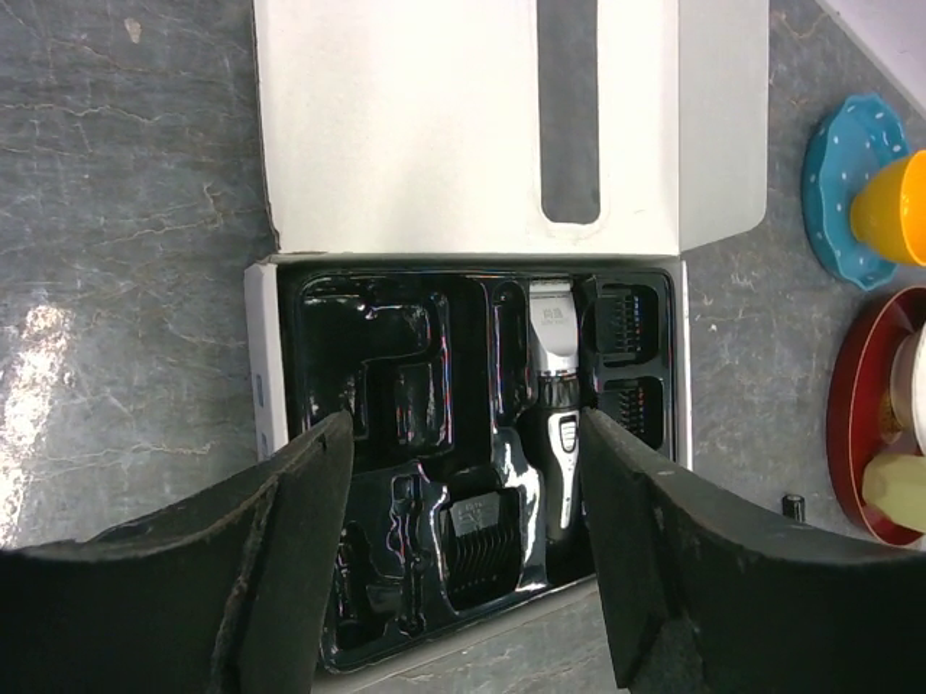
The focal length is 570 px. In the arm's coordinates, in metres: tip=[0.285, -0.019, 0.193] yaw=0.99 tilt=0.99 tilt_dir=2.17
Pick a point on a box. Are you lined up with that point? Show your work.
Box: at (400, 114)
Where the gripper would land if lowered vertically: (316, 387)
Offset right in the picture ≈ 0.031 m
Offset up in the picture ≈ 0.128 m
Picture right, in the arm's axes = (cos(yaw), sin(yaw)) = (cos(0.99), sin(0.99)) = (0.549, 0.836)
Picture up, in the arm's axes = (-sin(yaw), cos(yaw)) = (-0.836, 0.549)
Move = offset right × picture right + offset up × picture up = 0.031 × (0.549, 0.836) + 0.128 × (-0.836, 0.549) = (-0.090, 0.096) m
Goal = tip + move = (0.285, -0.019) + (-0.090, 0.096) = (0.195, 0.077) m
Distance to move = √((-0.090)² + 0.096²) = 0.132 m
Lined up (within 0.02 m)? 0.132 ≥ 0.02, so no
